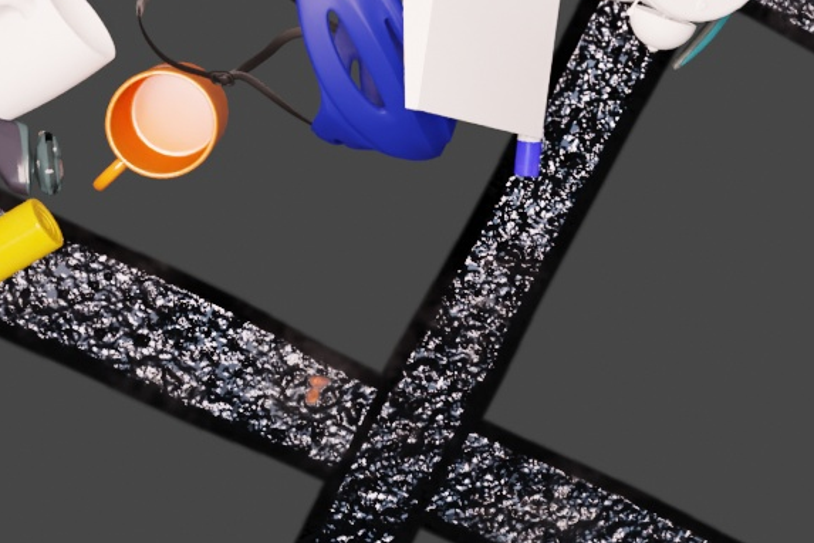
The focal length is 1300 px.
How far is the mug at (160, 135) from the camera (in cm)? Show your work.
Opposite edges: (103, 121), (228, 121)
True span ≈ 9.2 cm
Span in pixels = 228 - 103 = 125 px
Distance = focal length * true span / span in pixels = 1300 * 9.2 / 125 = 95.7 cm
